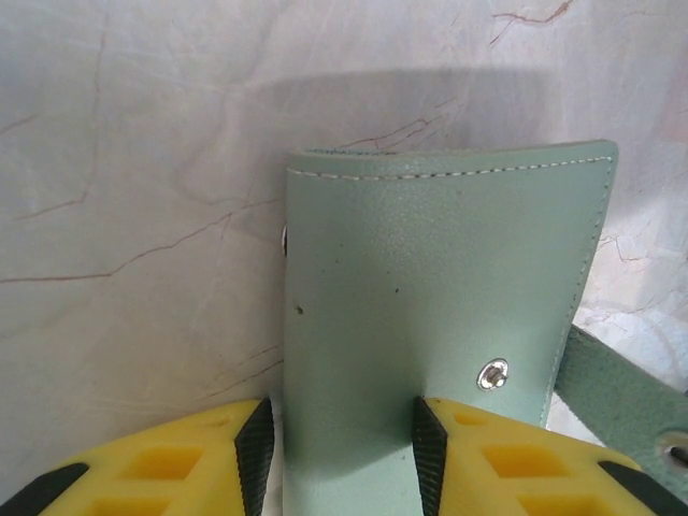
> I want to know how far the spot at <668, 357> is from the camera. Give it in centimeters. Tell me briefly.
Its depth is about 23.8 cm.
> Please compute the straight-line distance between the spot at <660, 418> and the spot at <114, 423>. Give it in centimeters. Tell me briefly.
I get 11.2 cm.
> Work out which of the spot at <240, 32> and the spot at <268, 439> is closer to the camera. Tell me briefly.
Going with the spot at <240, 32>.
